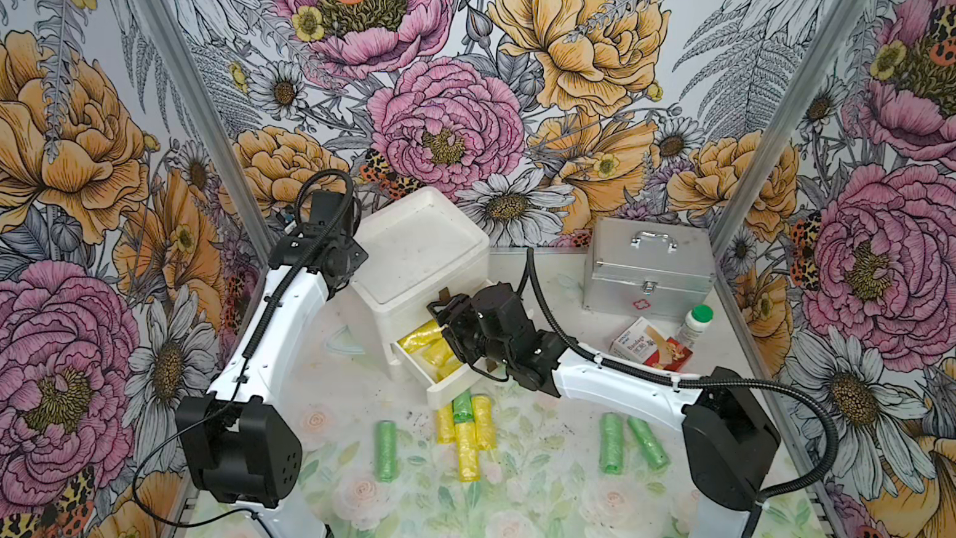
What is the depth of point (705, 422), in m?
0.47
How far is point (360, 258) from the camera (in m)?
0.78
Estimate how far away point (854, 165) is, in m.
0.82
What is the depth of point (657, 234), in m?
1.06
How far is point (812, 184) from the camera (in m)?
0.92
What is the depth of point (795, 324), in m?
0.98
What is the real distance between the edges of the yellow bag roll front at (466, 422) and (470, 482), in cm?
10.9
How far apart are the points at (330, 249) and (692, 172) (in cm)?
88.7
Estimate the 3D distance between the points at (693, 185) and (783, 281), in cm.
30.0
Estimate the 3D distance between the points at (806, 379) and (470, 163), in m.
0.84
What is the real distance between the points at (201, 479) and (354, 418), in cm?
46.3
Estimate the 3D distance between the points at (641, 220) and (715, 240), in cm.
21.1
